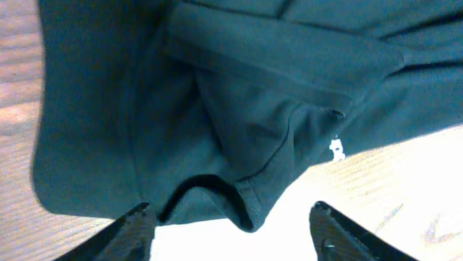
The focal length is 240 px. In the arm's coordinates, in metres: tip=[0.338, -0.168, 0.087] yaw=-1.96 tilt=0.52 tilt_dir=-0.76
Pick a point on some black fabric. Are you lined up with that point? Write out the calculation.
Black fabric: pixel (211, 90)
Where the gripper would land: (208, 177)
Error right in the image: about 0.001 m
Error up in the image: about 0.068 m
Image right, in the arm's axes = (cos(yaw), sin(yaw)) = (cos(-1.96), sin(-1.96)) = (-0.379, -0.925)
Image up, in the arm's axes = (-sin(yaw), cos(yaw)) = (0.925, -0.379)
Move = error right * image right + error up * image up = 0.001 * (-0.379, -0.925) + 0.068 * (0.925, -0.379) = (0.063, -0.027) m
New position = tip + move = (0.338, -0.168) + (0.063, -0.027) = (0.401, -0.195) m
Length of the move = sqrt(0.063^2 + (-0.027)^2) = 0.069 m
Lined up (within 0.02 m)? 0.069 >= 0.02, so no
